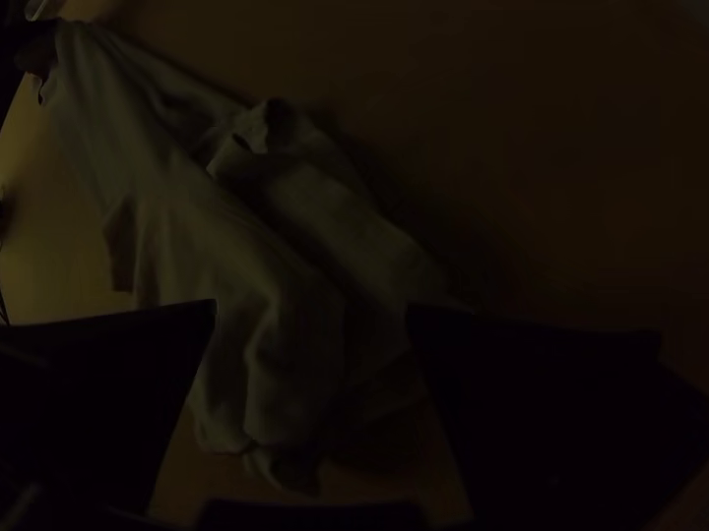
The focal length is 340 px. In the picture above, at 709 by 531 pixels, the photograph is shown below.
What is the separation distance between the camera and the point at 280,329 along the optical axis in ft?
0.38

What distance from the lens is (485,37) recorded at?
0.484 feet

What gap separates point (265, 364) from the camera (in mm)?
113

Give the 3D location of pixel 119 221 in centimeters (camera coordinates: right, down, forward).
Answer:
(-15.4, -2.5, 18.3)

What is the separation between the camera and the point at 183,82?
19.8cm

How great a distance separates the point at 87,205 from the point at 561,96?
37.9 centimetres

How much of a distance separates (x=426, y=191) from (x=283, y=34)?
14.3cm

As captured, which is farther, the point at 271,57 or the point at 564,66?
the point at 271,57

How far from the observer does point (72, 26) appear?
0.22m

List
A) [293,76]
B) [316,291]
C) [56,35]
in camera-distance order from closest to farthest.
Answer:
1. [316,291]
2. [293,76]
3. [56,35]

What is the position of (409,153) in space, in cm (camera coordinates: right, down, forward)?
(2.9, -5.6, 16.4)

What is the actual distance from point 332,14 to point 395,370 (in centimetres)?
21.2

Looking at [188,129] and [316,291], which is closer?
[316,291]

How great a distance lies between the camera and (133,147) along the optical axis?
17.8 centimetres

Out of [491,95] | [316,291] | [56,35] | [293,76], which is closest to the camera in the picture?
[316,291]

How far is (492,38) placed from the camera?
0.15m

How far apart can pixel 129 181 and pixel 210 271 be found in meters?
0.11

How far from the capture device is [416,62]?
0.16 metres

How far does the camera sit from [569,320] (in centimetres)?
14.4

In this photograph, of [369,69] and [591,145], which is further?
[369,69]

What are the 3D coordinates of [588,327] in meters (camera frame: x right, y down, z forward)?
(0.120, 0.035, 0.141)

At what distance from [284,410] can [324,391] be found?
0.02m

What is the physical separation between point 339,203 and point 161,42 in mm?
249
